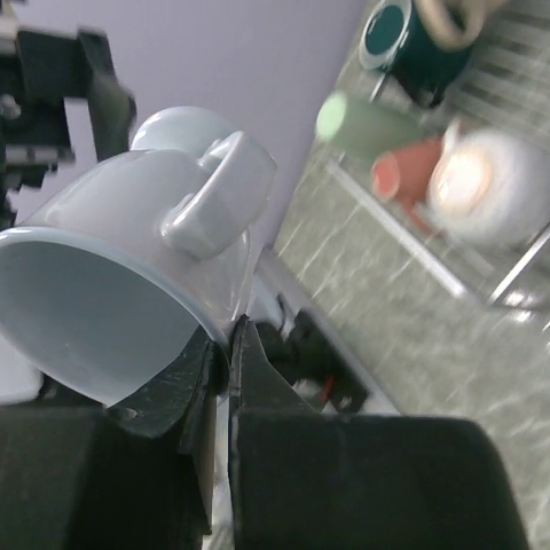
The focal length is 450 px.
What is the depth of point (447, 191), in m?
0.373
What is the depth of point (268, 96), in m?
0.750
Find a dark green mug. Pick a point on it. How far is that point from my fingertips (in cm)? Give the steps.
Where the fingertips would meet: at (227, 328), depth ≈ 14.9 cm
Dark green mug: at (397, 45), depth ≈ 44.9 cm
Ahead = object depth − fingertip depth = 44.9 − 14.9 = 30.0 cm
Right of the fingertips ≈ 16.0 cm
Down from the fingertips ≈ -24.7 cm
Distance = √(ahead² + right² + down²) = √(30.0² + 16.0² + (-24.7)²) = 42.0 cm
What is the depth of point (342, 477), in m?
0.031
